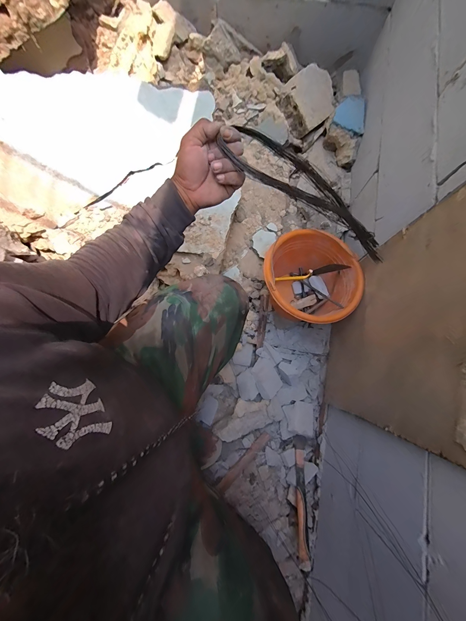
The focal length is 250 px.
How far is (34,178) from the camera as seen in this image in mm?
623

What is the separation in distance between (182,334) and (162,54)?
3.371 ft

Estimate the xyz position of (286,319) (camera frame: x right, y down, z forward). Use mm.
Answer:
(164, 28, 767)

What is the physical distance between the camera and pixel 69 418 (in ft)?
0.649

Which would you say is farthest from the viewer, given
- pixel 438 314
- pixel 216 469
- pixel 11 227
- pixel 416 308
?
pixel 216 469

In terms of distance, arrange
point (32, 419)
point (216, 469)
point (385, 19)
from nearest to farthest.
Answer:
point (32, 419), point (216, 469), point (385, 19)

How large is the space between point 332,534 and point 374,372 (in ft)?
1.742

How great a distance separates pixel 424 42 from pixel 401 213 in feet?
1.255

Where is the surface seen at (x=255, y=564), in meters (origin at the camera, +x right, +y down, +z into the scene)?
(0.038, 0.425, 0.420)

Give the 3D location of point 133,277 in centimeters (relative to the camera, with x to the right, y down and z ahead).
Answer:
(-16.3, -5.4, 41.2)

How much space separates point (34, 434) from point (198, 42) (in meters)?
1.265

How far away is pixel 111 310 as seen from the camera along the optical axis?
39.4 centimetres

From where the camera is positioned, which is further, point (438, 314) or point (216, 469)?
point (216, 469)

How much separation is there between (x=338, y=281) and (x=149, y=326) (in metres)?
0.533

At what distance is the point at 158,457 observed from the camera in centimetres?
30.0

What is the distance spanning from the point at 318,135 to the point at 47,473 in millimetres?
1103

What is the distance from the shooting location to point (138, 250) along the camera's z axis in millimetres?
404

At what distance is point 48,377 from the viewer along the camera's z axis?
193mm

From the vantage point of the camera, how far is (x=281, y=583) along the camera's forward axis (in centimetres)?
42.5

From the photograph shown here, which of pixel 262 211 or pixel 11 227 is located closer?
pixel 11 227

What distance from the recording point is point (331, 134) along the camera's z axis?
84.0 cm

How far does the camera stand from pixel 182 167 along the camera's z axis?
38.6 cm

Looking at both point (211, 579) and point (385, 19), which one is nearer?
point (211, 579)
